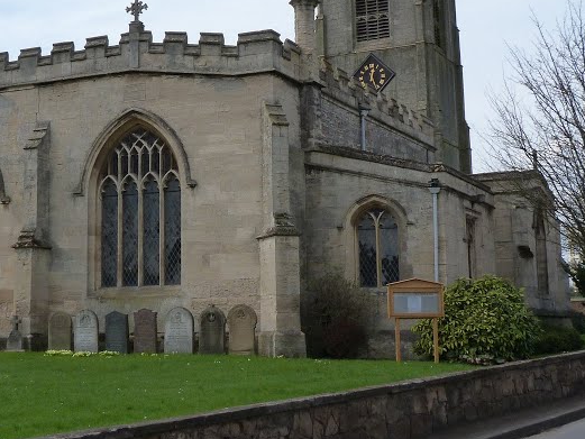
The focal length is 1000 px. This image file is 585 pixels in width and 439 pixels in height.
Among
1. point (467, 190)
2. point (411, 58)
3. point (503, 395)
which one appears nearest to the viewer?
point (503, 395)

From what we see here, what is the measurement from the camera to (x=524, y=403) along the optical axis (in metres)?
14.6

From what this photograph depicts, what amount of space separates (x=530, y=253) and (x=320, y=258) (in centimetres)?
1087

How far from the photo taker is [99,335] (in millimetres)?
24514

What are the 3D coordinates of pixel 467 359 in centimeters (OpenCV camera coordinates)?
(349, 279, 2068)

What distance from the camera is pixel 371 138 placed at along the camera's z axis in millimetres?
30363

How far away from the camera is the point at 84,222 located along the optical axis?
998 inches

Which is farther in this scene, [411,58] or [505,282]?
[411,58]

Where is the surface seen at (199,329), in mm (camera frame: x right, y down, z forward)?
(-2205, 2583, 23891)

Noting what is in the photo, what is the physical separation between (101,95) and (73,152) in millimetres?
1617

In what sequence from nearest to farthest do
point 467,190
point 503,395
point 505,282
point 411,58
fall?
point 503,395 → point 505,282 → point 467,190 → point 411,58

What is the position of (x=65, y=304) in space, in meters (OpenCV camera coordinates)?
(-5.70, 2.14, 25.20)

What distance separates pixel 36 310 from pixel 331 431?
622 inches

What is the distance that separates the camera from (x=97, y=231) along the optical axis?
2547 cm

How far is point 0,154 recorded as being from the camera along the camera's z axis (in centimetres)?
2642

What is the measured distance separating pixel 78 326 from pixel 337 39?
30.9 m

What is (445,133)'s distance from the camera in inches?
1962

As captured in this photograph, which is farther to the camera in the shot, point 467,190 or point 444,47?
point 444,47

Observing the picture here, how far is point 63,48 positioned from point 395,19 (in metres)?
27.3

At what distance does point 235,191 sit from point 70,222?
14.7 ft

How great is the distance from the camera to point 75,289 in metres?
25.2

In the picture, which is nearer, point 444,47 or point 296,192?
point 296,192

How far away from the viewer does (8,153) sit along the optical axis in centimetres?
2631
